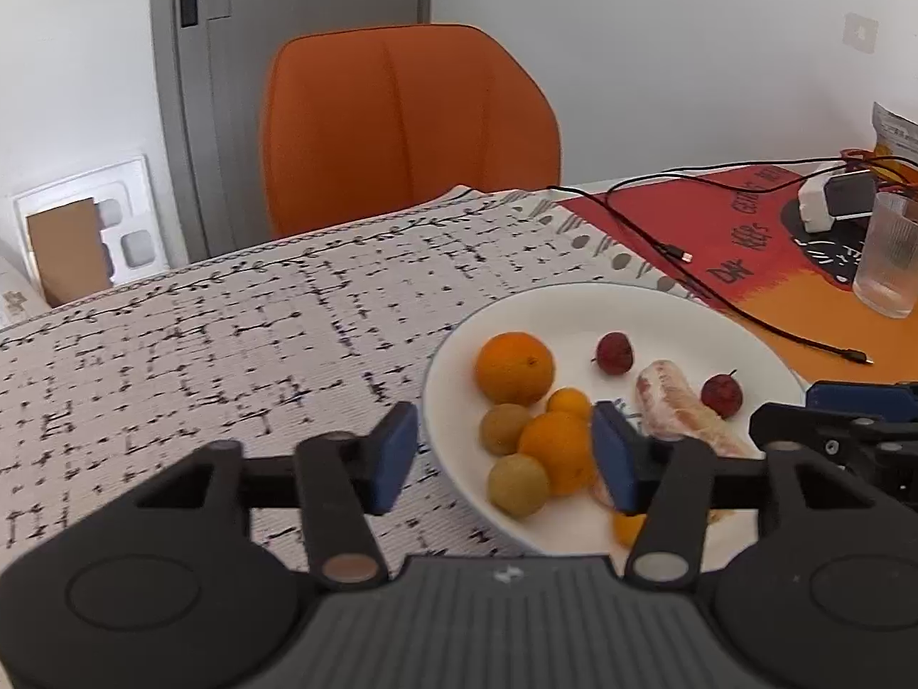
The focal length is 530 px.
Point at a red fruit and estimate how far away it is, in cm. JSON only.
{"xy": [612, 353], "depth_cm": 30.8}
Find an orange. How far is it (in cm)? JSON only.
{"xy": [514, 370], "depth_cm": 27.0}
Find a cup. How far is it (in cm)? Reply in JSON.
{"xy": [904, 241], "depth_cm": 37.4}
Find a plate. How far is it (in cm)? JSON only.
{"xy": [663, 324], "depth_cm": 32.7}
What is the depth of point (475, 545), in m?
0.22
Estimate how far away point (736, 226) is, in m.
0.55
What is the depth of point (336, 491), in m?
0.08
